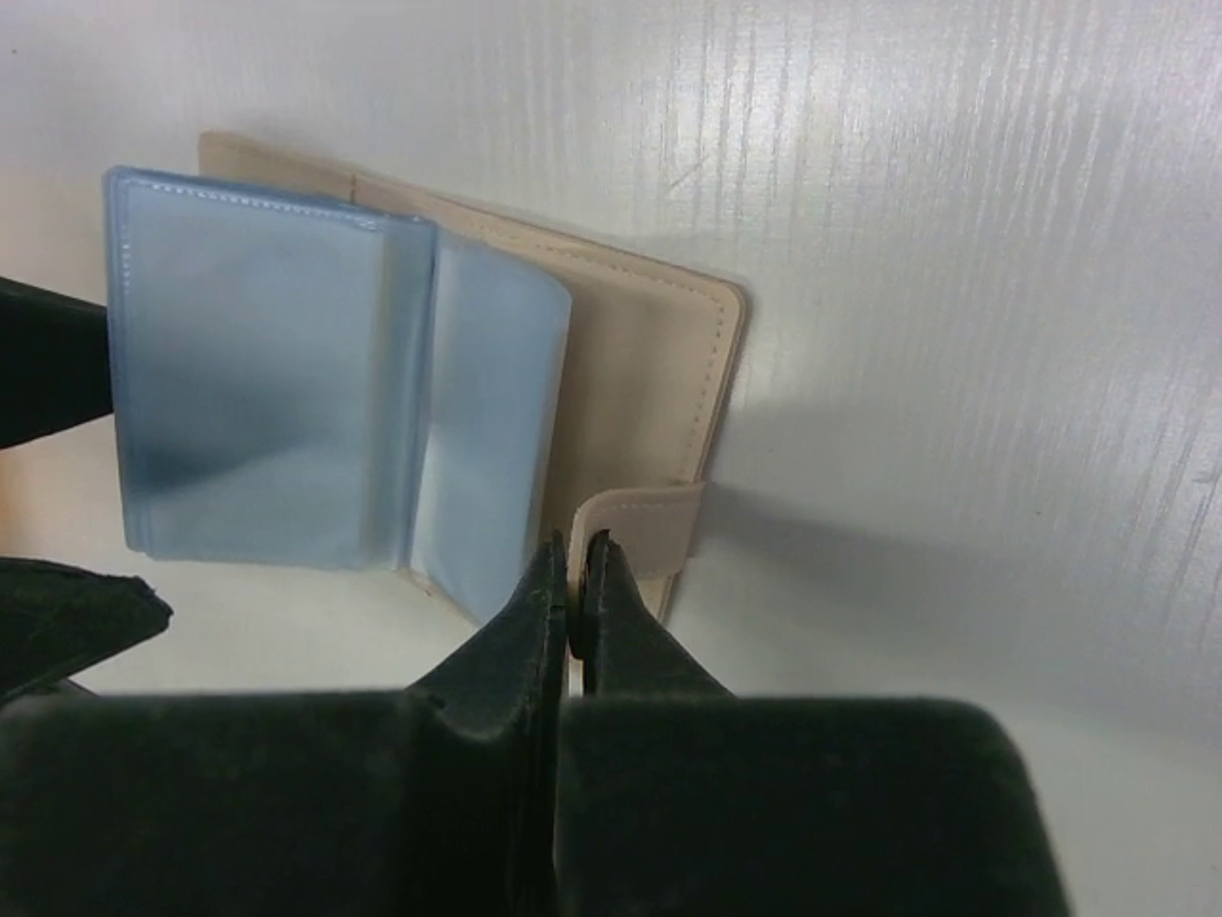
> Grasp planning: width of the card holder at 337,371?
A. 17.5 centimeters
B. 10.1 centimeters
B
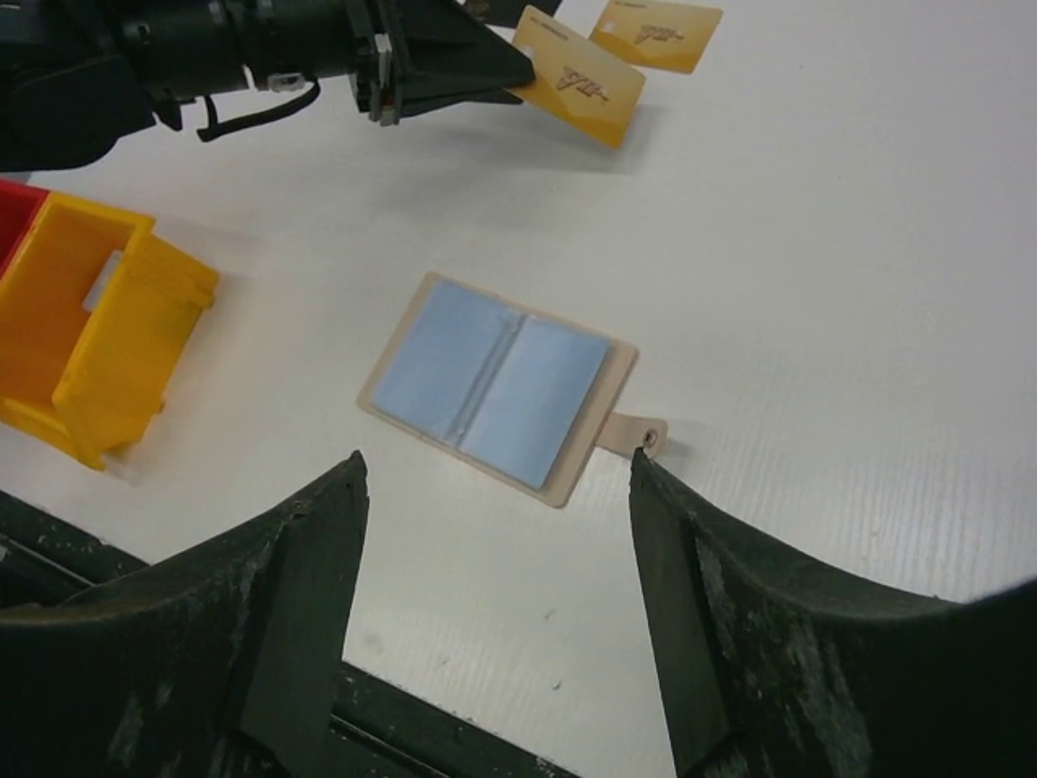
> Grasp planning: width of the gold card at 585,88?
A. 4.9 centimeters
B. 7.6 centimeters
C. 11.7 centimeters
A
